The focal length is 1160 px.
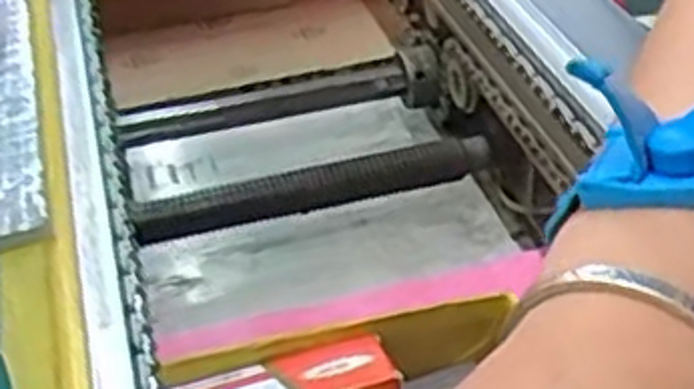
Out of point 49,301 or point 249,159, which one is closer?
point 49,301

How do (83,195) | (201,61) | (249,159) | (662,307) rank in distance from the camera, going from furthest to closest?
(201,61)
(249,159)
(83,195)
(662,307)

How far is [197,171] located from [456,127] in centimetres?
13.7

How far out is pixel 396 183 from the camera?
1.751ft

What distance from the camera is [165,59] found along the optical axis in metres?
0.696

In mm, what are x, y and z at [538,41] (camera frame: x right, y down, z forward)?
(77, -62, 462)

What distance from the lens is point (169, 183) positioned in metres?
0.612

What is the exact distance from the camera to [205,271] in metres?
0.534

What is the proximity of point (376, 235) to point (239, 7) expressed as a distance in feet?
0.813

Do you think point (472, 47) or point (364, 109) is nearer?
point (472, 47)

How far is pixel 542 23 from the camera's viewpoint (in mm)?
468

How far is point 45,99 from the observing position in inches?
17.09

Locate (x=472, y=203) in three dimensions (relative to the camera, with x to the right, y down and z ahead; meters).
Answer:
(0.060, 0.004, 0.556)

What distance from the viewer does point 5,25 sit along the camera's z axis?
0.470 meters

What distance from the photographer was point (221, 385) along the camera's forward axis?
40.4 centimetres

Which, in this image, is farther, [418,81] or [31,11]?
[418,81]

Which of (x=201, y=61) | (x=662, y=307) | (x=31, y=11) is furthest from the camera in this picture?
(x=201, y=61)

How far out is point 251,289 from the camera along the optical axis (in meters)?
0.519

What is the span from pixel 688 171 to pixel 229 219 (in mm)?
310

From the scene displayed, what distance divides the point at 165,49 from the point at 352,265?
240mm

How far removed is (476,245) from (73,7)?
210 mm

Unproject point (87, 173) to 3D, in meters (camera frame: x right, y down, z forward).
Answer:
(-0.086, -0.007, 0.403)

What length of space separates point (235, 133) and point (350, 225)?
3.74 inches
